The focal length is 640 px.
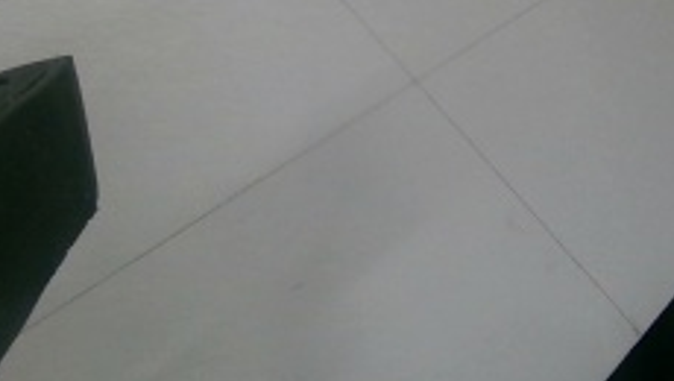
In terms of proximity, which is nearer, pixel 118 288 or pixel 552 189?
pixel 118 288

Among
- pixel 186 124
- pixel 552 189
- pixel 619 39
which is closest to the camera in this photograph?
pixel 186 124

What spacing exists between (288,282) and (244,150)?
0.136ft

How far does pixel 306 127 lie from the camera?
0.197m

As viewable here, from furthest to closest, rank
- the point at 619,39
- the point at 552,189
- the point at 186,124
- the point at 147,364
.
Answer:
the point at 619,39 → the point at 552,189 → the point at 186,124 → the point at 147,364

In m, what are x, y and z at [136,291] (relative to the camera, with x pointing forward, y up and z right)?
(0.166, -0.025, -0.051)

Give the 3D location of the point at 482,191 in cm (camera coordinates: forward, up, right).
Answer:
(20.2, 0.0, 4.7)

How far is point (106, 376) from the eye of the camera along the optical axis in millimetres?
157

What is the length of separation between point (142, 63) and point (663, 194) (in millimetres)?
181

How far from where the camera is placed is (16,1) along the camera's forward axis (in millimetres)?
192

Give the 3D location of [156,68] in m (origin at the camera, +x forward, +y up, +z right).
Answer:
(0.194, 0.037, -0.055)

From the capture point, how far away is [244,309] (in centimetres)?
17.0

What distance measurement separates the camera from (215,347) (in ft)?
0.541

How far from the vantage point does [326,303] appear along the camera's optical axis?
0.577 ft

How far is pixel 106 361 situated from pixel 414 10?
0.499 ft

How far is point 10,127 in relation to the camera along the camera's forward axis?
7.0 centimetres

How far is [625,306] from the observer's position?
0.197 m

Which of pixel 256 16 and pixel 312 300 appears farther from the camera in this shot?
pixel 256 16

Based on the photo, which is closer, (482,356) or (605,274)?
(482,356)

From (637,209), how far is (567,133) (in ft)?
0.114

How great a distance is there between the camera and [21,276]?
0.246ft

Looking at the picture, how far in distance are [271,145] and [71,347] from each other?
0.075m
